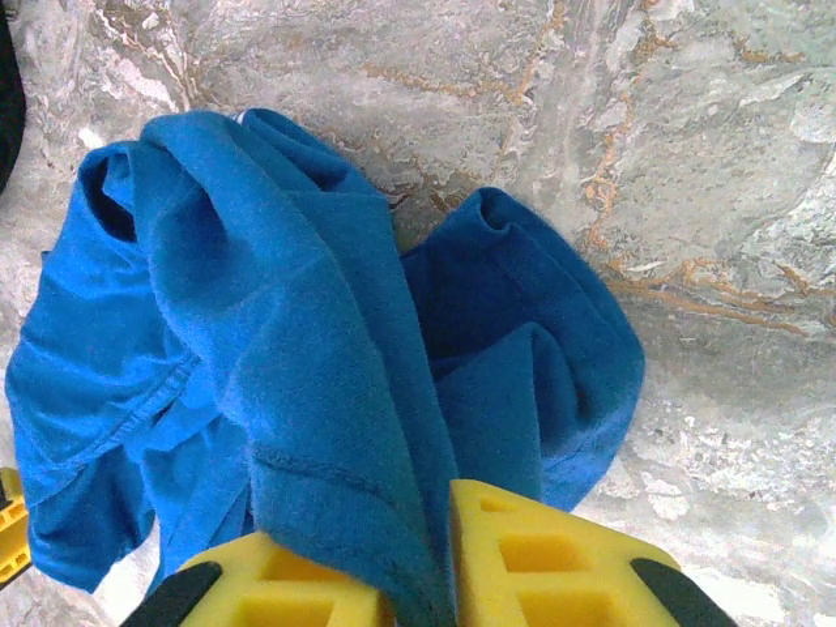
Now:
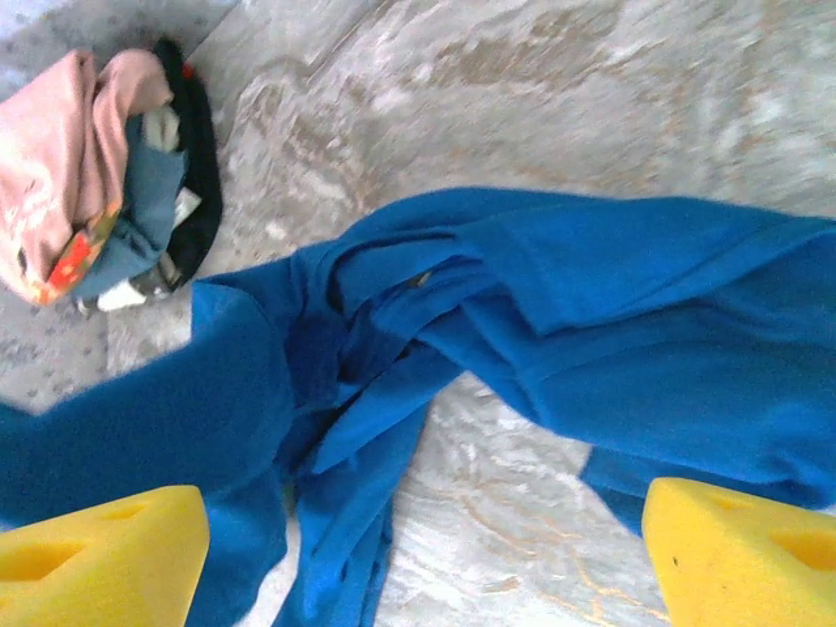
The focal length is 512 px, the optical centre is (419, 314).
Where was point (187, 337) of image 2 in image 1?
[5, 270]
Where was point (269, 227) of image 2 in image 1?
[83, 134]
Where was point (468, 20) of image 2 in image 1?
out of view
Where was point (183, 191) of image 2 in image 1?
out of view
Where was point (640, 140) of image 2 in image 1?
[518, 36]
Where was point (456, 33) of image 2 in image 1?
out of view
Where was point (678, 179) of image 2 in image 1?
[561, 94]
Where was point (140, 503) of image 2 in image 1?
on the gripper
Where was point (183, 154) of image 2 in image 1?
out of view
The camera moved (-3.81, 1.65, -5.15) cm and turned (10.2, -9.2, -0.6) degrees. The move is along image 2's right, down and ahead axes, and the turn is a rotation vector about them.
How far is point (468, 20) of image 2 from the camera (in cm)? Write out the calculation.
In image 1: out of view, so can't triangulate
Depth by eye ≈ 30.8 cm
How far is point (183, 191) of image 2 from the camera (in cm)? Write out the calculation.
In image 1: out of view, so can't triangulate
Depth by eye ≈ 47.7 cm
